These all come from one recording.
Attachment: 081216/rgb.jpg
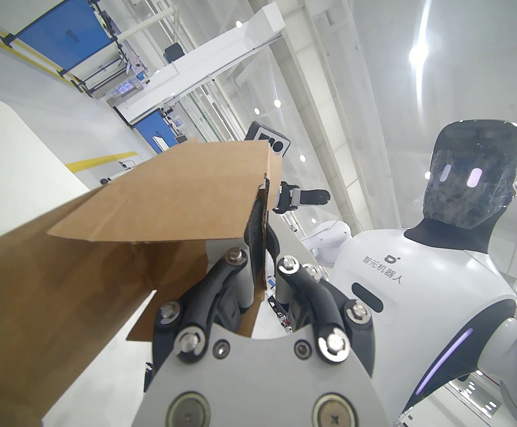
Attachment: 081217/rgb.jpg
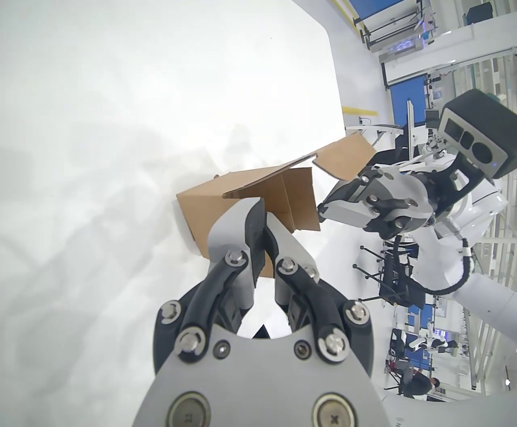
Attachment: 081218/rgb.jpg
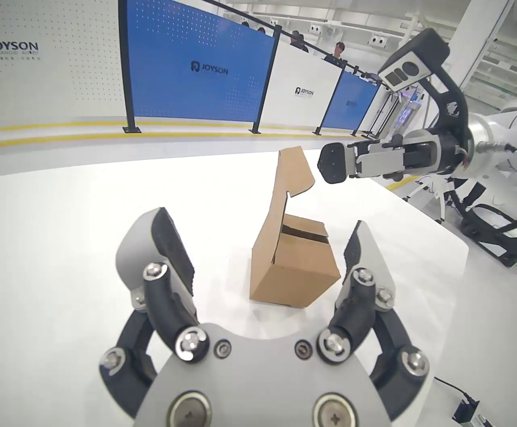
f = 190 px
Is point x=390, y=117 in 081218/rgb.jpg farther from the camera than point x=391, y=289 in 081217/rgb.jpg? Yes
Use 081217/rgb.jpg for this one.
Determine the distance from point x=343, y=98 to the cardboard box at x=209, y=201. About 122.9 inches
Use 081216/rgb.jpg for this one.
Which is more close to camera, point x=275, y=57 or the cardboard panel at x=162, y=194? The cardboard panel at x=162, y=194
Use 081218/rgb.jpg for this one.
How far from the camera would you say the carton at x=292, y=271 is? About 7.9 inches
